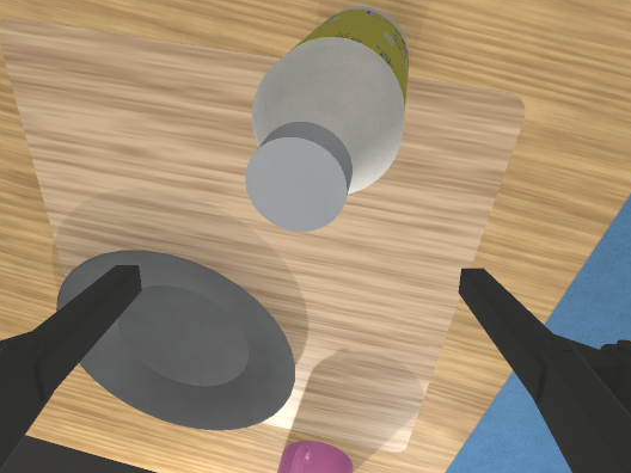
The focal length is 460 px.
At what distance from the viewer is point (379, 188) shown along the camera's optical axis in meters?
0.31

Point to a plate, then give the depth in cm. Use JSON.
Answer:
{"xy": [188, 345], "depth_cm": 43.4}

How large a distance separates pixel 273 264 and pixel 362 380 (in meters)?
0.15

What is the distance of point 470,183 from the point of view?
300 millimetres

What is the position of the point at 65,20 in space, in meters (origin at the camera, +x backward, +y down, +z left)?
(-0.295, -0.136, 0.158)

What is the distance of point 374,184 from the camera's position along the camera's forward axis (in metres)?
0.31

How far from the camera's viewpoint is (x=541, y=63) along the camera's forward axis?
255 mm

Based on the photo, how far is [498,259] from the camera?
0.33 meters

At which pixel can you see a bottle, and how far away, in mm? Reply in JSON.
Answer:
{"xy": [338, 100], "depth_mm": 146}

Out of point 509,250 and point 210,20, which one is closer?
point 210,20

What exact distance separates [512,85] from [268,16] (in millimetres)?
147

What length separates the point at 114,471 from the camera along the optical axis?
808 millimetres

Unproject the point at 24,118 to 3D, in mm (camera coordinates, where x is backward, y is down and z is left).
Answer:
(-339, -86, 212)

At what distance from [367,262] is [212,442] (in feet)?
1.05

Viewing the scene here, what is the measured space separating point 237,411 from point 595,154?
1.254ft

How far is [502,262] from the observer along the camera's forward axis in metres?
0.33

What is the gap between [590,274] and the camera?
3.643 feet
